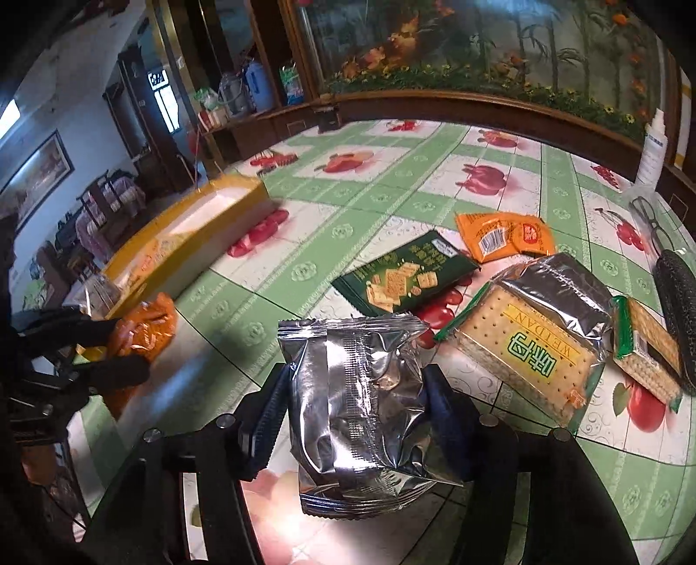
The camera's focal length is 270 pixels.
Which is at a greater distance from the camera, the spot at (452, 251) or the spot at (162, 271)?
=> spot at (162, 271)
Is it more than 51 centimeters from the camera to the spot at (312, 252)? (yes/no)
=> No
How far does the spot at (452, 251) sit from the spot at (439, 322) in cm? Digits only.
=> 5.2
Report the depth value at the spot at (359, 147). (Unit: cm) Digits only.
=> 40.8
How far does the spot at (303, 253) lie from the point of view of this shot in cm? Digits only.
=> 24.2
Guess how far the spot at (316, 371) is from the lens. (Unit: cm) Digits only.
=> 10.2
